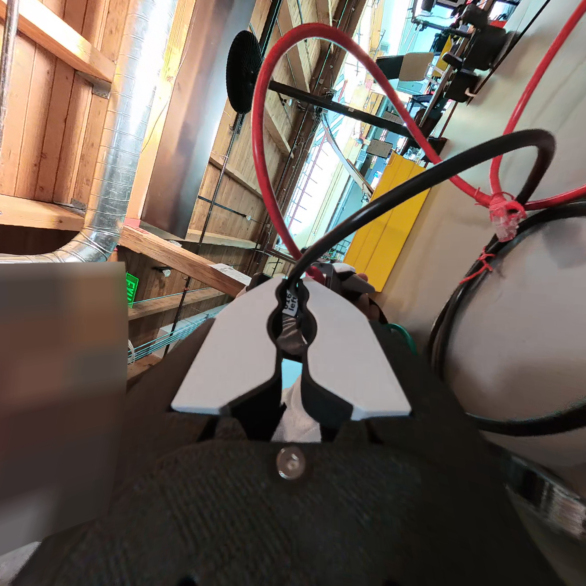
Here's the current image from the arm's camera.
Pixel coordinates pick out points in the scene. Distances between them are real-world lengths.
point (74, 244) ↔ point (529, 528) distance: 2.5 metres
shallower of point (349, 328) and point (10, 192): point (349, 328)
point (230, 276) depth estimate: 2.1 metres
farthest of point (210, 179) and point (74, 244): point (210, 179)
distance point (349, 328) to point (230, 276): 2.1 metres
